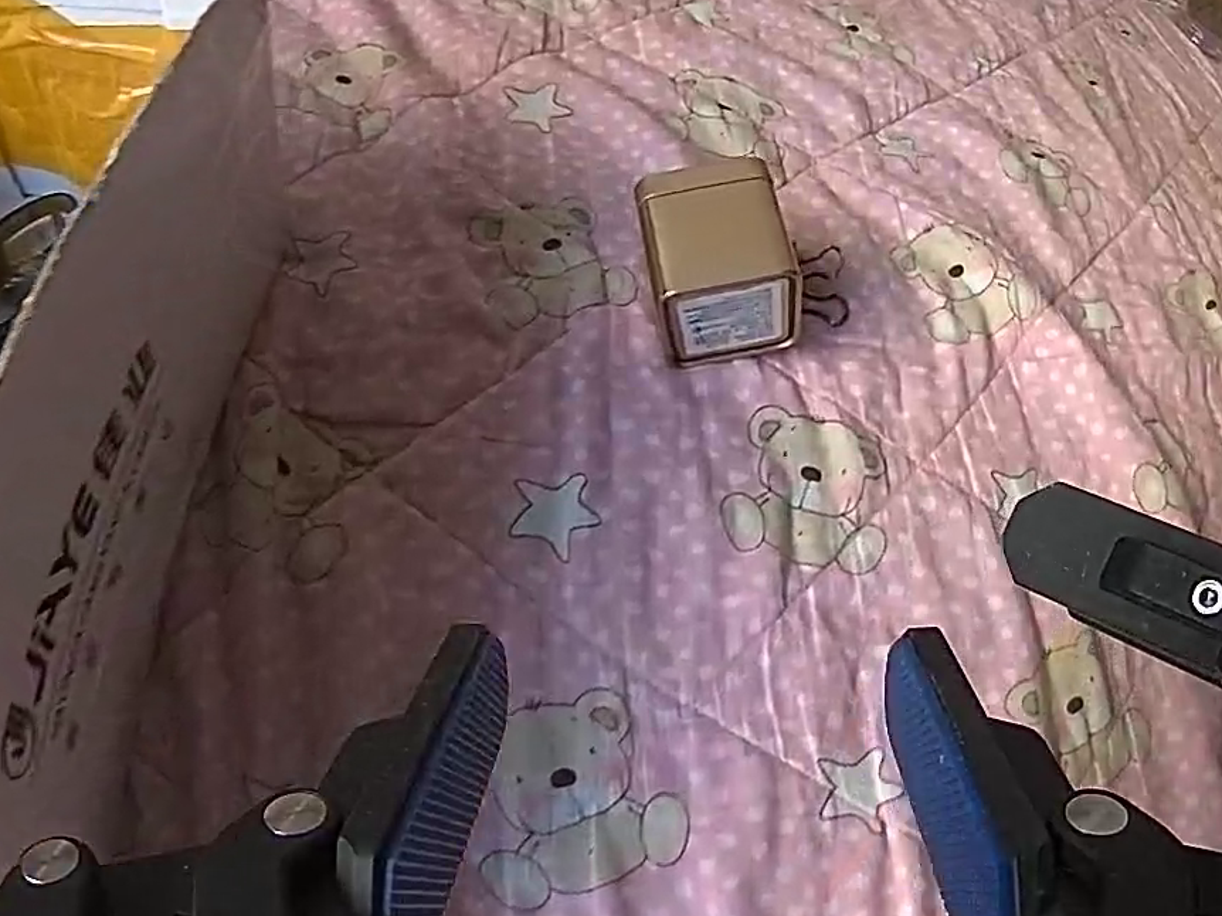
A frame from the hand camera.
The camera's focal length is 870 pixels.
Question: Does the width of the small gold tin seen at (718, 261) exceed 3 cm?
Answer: Yes.

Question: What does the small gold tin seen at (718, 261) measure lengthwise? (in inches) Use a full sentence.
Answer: The estimate for the length of the small gold tin seen at (718, 261) is 2.7 in.

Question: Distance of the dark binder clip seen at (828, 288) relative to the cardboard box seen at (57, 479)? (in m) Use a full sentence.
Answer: The 3D distance between the cardboard box seen at (57, 479) and the dark binder clip seen at (828, 288) comes to 0.278 m.

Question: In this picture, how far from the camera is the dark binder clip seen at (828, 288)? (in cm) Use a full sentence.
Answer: The depth of the dark binder clip seen at (828, 288) is 34.2 cm.

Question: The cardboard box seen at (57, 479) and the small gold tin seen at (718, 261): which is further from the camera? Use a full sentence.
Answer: From the camera's viewpoint, the farther of the cardboard box seen at (57, 479) and the small gold tin seen at (718, 261) is the small gold tin.

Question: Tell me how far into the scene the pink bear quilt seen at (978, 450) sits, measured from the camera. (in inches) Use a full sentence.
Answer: The distance between the lens and the pink bear quilt seen at (978, 450) is 12.5 in.

